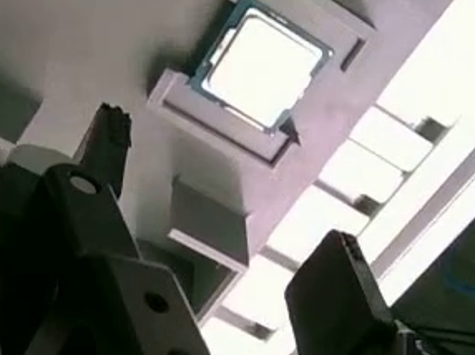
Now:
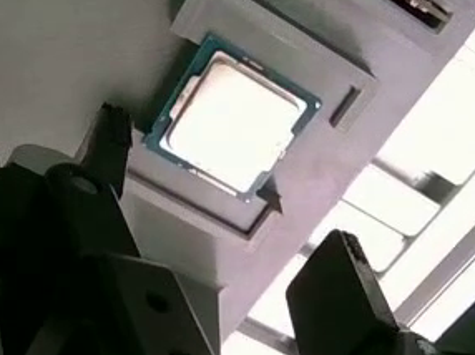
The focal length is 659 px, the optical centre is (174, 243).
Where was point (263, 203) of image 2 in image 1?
[284, 136]
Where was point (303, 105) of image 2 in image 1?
[319, 53]
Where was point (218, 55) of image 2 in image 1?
[251, 11]
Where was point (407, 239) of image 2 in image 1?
[405, 174]
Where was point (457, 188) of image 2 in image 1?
[447, 129]
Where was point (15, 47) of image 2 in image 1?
[85, 5]
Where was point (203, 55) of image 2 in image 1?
[239, 11]
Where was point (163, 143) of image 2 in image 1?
[204, 84]
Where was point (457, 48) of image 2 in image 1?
[445, 7]
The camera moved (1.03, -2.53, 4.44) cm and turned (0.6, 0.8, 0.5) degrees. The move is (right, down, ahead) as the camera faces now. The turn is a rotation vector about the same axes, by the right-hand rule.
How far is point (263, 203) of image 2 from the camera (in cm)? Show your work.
Same point in image 1: (284, 136)
Lens distortion: small
Corrected for the turn = (284, 136) rotated by (-0.6, -0.8, -0.5) degrees = (273, 142)
Parallax in y = 142 − 203 = -61 px
Pixels from centre = 142 − 243 = -101 px
Depth = (focal length × move down − pixels from centre × move ahead) / parallax = (659 × (-2.53) − (-101) × 4.44) / (-61) = (-1667.27 − (-448.44)) / (-61) = -1218.83 / (-61) = 20.0 cm
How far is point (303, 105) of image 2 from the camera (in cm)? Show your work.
Same point in image 1: (319, 53)
Lens distortion: small
Corrected for the turn = (319, 53) rotated by (-0.6, -0.8, -0.5) degrees = (307, 60)
Parallax in y = 60 − 105 = -45 px
Pixels from centre = 60 − 243 = -183 px
Depth = (focal length × move down − pixels from centre × move ahead) / parallax = (659 × (-2.53) − (-183) × 4.44) / (-45) = (-1667.27 − (-812.52)) / (-45) = -854.75 / (-45) = 19.0 cm
